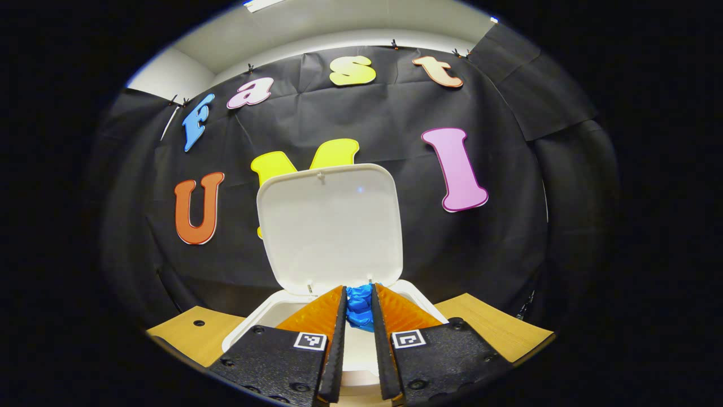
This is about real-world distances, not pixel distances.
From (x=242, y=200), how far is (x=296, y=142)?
0.269 meters

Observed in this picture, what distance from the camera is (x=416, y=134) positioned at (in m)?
0.516

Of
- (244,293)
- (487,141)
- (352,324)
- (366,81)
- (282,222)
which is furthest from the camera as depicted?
(366,81)

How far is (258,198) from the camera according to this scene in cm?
21.6

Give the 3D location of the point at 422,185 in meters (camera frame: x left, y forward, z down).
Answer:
(-0.177, 0.486, -0.075)

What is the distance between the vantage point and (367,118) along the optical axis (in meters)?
0.543

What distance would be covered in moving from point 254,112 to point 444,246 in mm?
847

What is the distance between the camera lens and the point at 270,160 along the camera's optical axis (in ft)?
1.645

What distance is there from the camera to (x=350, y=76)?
558mm

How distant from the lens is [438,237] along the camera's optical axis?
0.478m

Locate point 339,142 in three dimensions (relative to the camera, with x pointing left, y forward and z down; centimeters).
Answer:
(6.1, 52.0, -23.4)

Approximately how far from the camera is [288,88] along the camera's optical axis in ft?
1.752

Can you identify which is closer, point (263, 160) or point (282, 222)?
point (282, 222)

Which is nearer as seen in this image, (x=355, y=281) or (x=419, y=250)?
(x=355, y=281)

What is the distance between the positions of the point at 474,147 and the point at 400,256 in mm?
521

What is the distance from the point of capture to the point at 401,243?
236 mm

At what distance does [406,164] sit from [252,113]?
60.6 centimetres

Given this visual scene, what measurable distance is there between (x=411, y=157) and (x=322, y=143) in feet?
0.908

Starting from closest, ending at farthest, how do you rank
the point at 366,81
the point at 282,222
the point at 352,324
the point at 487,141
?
the point at 352,324, the point at 282,222, the point at 487,141, the point at 366,81

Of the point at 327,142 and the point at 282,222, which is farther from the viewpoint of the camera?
the point at 327,142

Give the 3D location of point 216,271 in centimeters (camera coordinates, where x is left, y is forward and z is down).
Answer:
(46.4, 41.5, 23.1)

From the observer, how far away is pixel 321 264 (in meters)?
0.227

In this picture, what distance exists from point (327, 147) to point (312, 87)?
35.2 centimetres
